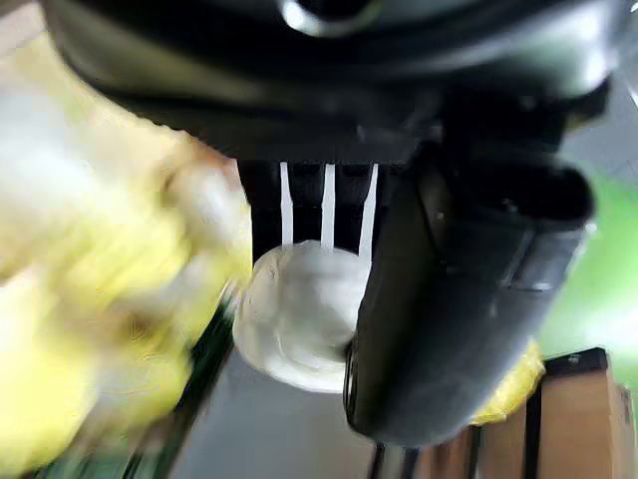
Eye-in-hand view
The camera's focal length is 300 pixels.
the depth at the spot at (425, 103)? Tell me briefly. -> Estimated at 50mm.
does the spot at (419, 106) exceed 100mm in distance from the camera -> No.
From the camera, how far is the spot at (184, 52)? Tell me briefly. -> That's 44mm.
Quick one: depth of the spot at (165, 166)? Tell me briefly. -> Estimated at 292mm.
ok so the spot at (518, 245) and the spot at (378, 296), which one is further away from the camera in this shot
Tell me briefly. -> It's the spot at (378, 296).
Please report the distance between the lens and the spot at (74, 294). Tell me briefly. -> Close to 232mm.
